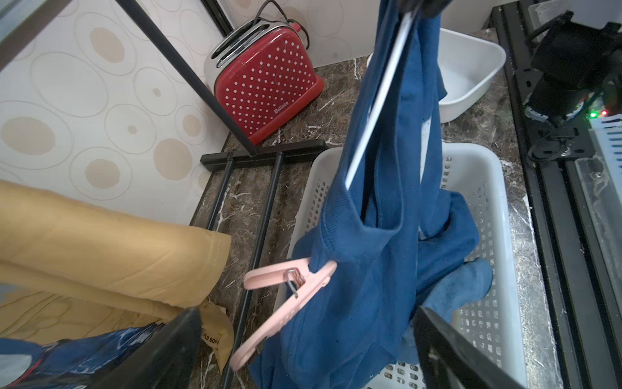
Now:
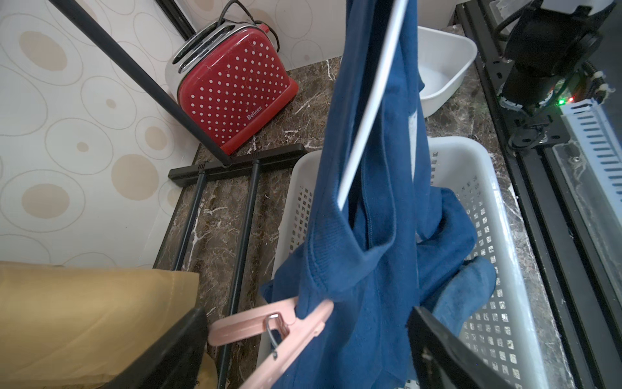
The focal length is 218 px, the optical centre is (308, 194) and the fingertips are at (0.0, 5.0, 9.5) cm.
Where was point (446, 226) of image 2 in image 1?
[450, 227]
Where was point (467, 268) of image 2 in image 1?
[464, 266]
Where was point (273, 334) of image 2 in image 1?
[291, 283]
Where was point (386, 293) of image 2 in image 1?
[386, 278]
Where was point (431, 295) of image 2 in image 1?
[428, 287]
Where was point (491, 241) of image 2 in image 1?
[492, 244]
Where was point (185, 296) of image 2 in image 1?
[220, 252]
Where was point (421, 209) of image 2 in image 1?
[427, 209]
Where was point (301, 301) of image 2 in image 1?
[313, 259]
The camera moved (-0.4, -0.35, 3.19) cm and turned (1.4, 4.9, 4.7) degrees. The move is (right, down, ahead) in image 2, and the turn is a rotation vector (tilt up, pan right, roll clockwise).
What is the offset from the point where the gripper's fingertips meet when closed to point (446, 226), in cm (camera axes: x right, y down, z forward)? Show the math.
In image 1: (450, 227)
Lens distortion: small
Without the rotation = (450, 227) rotated by (-1.4, -4.9, -4.7) degrees = (427, 220)
Parallax in x = 427 - 446 = -19 px
Pixels from centre = 427 - 308 = 119 px
Depth = (focal length * move right - pixels from centre * move ahead) / parallax = (218 * (-0.4) - 119 * 3.19) / (-19) = (-87.2 - 379.61) / (-19) = -466.81 / (-19) = 24.6 cm
Right of the camera = (x - centre x) * depth / focal length = (446 - 308) * 24.6 / 218 = 15.6 cm
Down from the camera = (y - centre y) * depth / focal length = (226 - 194) * 24.6 / 218 = 3.6 cm
Offset = (right, down, depth) - fingertips = (15.6, 3.6, 24.6) - (0.0, 5.0, 9.5) = (15.6, -1.4, 15.1) cm
Would the fingertips close on that exact spot? no
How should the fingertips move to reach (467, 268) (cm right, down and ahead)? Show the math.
In image 1: (464, 266)
Lens distortion: small
Without the rotation = (464, 266) rotated by (-1.4, -4.9, -4.7) degrees = (444, 256)
Parallax in x = 444 - 467 = -23 px
Pixels from centre = 444 - 308 = 136 px
Depth = (focal length * move right - pixels from centre * move ahead) / parallax = (218 * (-0.4) - 136 * 3.19) / (-23) = (-87.2 - 433.84) / (-23) = -521.04 / (-23) = 22.7 cm
Right of the camera: about 16.6 cm
Down from the camera: about 7.2 cm
Offset = (right, down, depth) - fingertips = (16.6, 7.2, 22.7) - (0.0, 5.0, 9.5) = (16.6, 2.2, 13.2) cm
Would the fingertips close on that exact spot? no
